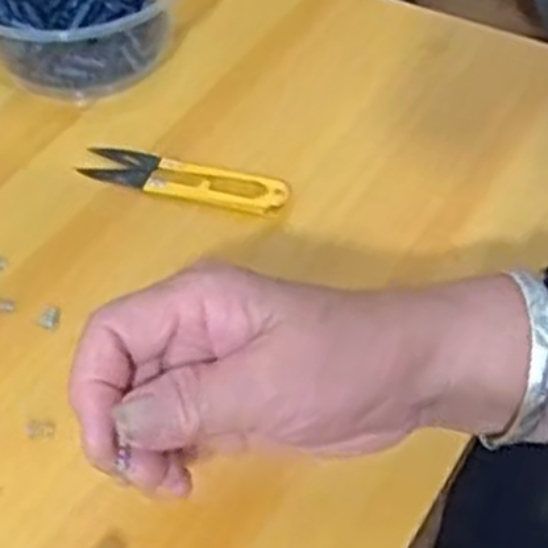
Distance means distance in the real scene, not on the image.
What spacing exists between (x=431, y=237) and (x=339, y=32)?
14.4 cm

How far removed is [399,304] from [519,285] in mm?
45

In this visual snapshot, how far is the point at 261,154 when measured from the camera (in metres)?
0.466

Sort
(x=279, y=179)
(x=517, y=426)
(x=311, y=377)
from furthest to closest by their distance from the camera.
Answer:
(x=279, y=179) → (x=517, y=426) → (x=311, y=377)

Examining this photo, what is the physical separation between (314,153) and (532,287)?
17.3 centimetres

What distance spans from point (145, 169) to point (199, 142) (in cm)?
2.9

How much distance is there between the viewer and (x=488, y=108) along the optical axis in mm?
498

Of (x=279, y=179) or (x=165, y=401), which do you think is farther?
(x=279, y=179)

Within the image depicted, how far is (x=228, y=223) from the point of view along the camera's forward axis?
0.445 meters

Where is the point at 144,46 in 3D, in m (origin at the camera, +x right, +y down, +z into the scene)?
(-0.067, -0.118, 0.500)

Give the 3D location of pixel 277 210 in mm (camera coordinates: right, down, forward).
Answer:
(1, -29, 444)

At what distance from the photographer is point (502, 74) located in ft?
1.669

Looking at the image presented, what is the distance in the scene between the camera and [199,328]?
0.980 ft

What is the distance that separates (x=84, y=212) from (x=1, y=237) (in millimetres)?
39

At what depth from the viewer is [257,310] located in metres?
0.295

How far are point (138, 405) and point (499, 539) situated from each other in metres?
0.298

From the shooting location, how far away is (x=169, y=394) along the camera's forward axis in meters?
0.297

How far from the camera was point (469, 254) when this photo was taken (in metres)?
0.438

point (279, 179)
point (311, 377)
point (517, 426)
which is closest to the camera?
point (311, 377)

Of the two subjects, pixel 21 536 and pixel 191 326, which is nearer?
pixel 191 326

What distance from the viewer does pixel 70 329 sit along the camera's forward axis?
405 mm

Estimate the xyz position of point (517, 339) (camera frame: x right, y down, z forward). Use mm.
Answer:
(73, 19, 309)
